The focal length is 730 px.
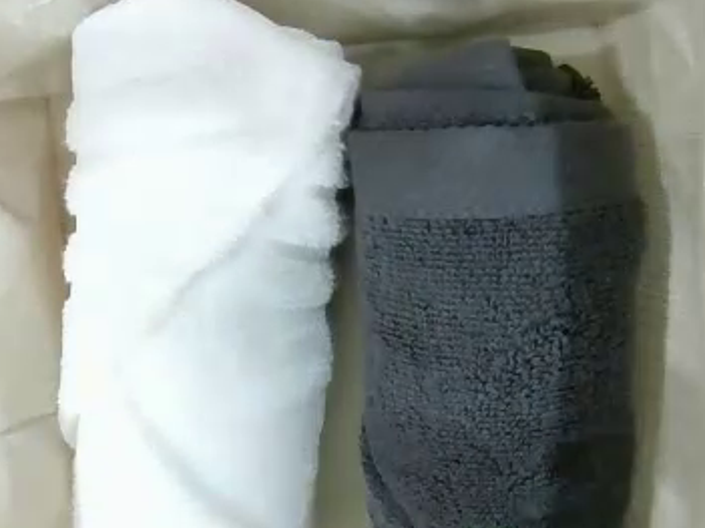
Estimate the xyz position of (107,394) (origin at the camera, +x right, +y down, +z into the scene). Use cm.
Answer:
(-6.6, 3.5, 18.7)

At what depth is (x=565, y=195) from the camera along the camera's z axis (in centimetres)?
16.2

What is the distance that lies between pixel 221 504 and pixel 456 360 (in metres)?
0.082

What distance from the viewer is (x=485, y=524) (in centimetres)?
17.3

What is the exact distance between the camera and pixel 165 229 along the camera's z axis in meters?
0.180

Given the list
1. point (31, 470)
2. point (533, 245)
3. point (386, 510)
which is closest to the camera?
point (533, 245)

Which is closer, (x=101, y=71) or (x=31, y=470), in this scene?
(x=101, y=71)

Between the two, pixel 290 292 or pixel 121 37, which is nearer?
pixel 121 37

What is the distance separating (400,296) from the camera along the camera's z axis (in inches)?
6.93

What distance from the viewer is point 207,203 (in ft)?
0.591

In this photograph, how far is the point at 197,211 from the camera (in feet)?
0.590

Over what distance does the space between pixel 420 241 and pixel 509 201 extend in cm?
2.3

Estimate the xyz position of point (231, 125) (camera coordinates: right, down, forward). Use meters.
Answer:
(-0.029, -0.035, 0.177)

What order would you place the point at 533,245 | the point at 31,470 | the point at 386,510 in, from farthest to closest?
the point at 31,470 > the point at 386,510 > the point at 533,245

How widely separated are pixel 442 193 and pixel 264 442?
87mm

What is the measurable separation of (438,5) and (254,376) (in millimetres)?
113

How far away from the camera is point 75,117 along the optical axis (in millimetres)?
184

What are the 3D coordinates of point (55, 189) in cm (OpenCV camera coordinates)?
(-10.6, -2.9, 24.7)

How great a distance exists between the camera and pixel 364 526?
26.0 cm

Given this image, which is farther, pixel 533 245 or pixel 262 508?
pixel 262 508

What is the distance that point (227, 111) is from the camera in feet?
0.579

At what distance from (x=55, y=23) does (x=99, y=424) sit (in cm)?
11.0
